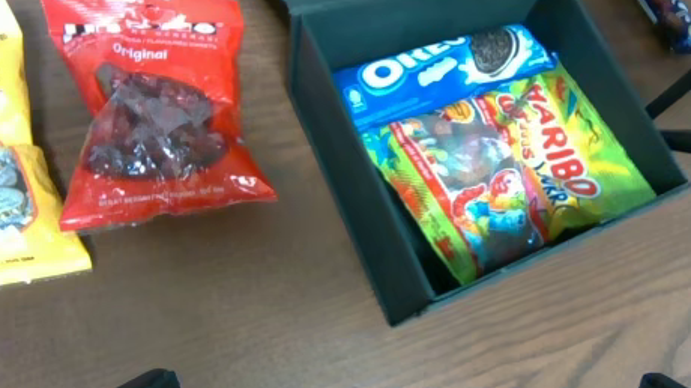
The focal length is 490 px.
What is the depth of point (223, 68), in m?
0.31
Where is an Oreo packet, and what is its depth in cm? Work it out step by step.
Position in the image: (404, 86)
Edges: (438, 44), (454, 101)
Size in pixels = sqrt((454 - 438)**2 + (101 - 44)**2) = 59 px
True size ~ 4.1 cm
Depth = focal length * true size / size in pixels = 490 * 4.1 / 59 = 34.1 cm
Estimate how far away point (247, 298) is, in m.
0.29
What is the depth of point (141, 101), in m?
0.28
